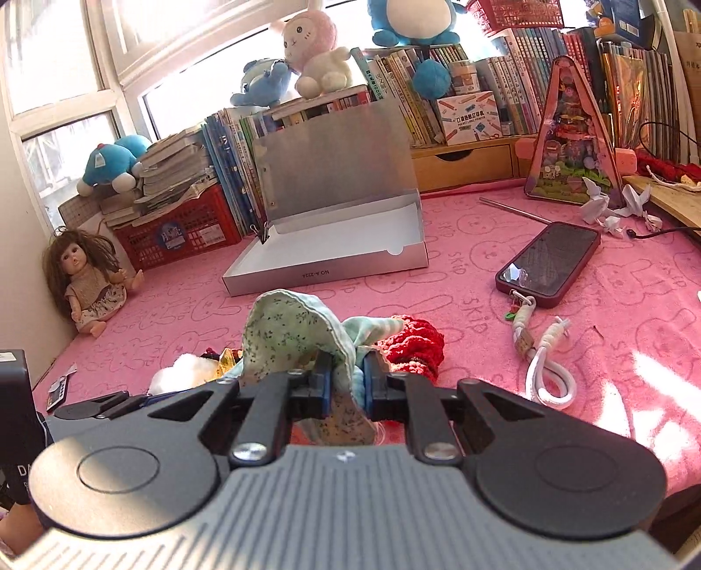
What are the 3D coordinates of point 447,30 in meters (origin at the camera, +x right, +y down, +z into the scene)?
(0.216, -0.537, 0.527)

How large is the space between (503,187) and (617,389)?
0.47 metres

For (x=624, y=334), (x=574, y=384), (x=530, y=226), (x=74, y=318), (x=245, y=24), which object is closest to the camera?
(x=574, y=384)

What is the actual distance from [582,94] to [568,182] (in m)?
0.15

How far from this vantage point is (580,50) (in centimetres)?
41.7

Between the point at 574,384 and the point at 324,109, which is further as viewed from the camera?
the point at 324,109

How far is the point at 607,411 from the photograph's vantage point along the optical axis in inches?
6.43

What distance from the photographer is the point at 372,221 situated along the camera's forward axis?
0.57 m

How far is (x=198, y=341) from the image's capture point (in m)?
0.40

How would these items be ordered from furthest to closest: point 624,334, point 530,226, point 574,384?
1. point 530,226
2. point 624,334
3. point 574,384

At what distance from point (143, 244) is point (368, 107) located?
0.67 m

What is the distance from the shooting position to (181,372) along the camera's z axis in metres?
0.28

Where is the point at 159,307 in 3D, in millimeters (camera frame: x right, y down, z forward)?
(-352, 50, 538)

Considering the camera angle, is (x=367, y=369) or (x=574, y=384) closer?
(x=367, y=369)

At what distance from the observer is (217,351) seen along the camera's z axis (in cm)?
36.8

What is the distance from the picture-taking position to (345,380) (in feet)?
0.38

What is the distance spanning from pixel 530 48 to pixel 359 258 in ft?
1.86

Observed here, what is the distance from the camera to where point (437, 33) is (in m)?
0.52

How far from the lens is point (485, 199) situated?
0.52 m

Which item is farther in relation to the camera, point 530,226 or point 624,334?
point 530,226

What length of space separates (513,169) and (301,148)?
1.412 ft

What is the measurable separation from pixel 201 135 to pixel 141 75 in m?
0.47

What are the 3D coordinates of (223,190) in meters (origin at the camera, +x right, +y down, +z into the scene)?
(-0.273, -0.199, 0.666)
